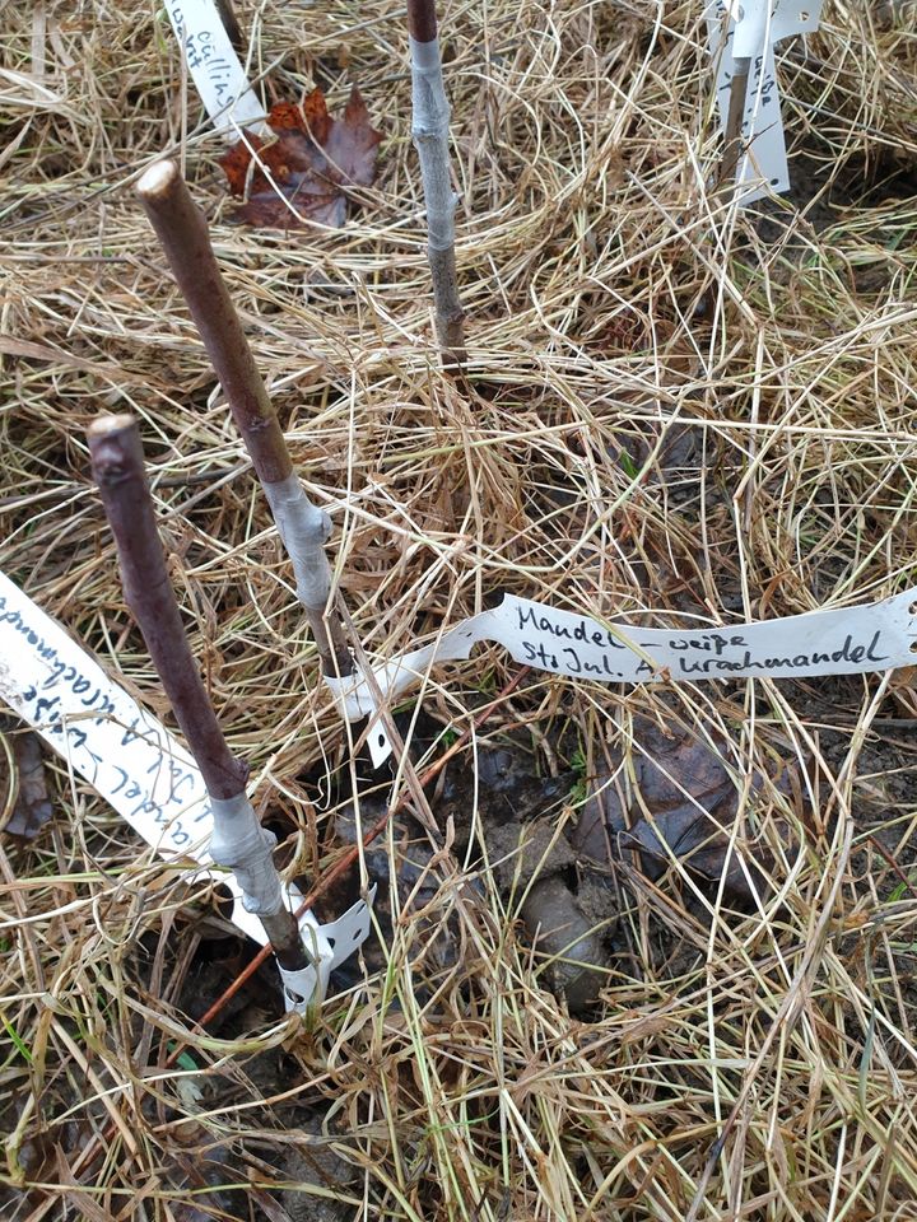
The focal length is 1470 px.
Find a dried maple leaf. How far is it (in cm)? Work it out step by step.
Pixel: (303, 164)
Edge pixels: (233, 217), (368, 122)
Span in pixels = √((368 - 233)² + (217 - 122)²) = 165 px
True span ≈ 7.9 cm
Depth = focal length · true span / span in pixels = 1470 · 7.9 / 165 = 70.4 cm
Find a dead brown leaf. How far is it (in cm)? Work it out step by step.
Pixel: (678, 815)
Edge pixels: (604, 777), (769, 866)
Span in pixels = √((769 - 604)² + (866 - 777)²) = 187 px
True span ≈ 6.4 cm
Depth = focal length · true span / span in pixels = 1470 · 6.4 / 187 = 50.3 cm
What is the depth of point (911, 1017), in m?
0.463
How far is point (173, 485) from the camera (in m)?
0.583
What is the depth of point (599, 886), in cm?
49.1
